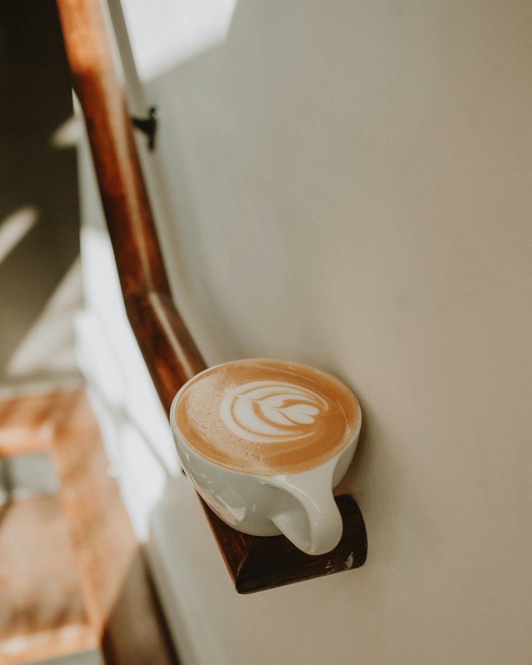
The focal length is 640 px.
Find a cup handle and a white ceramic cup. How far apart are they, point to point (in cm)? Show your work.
Cup handle: pixel (309, 509), depth ~ 33.0 cm
White ceramic cup: pixel (272, 493), depth ~ 34.4 cm
Difference in the image plane ~ 2.0 cm
Depth difference = 34.4 - 33.0 = 1.4 cm
Total distance = sqrt(difference in the image plane**2 + depth difference**2) = sqrt(2.0**2 + 1.4**2) = 2.4 cm
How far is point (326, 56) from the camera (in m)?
0.369
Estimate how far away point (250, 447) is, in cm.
37.0
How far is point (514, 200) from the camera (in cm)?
26.8
